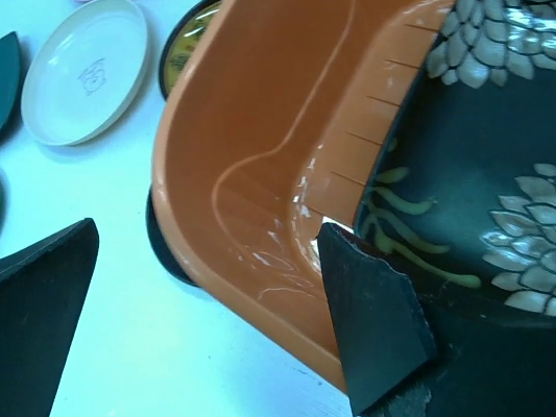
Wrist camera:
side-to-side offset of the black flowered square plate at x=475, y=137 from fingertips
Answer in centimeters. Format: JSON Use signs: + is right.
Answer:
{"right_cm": 14.7}
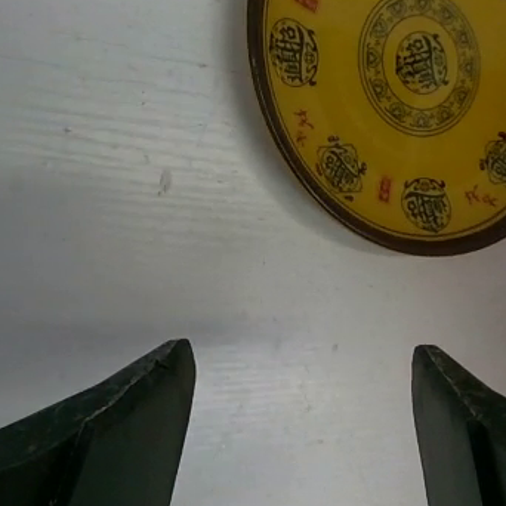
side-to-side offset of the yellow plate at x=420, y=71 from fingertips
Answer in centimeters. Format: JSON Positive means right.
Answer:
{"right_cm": 4.4}
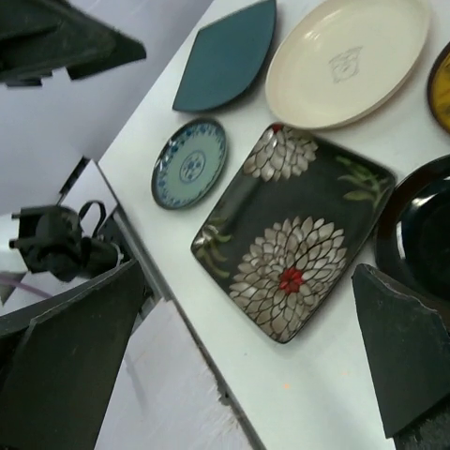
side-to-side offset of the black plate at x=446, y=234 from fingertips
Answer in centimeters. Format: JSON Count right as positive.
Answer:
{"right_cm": 15.8}
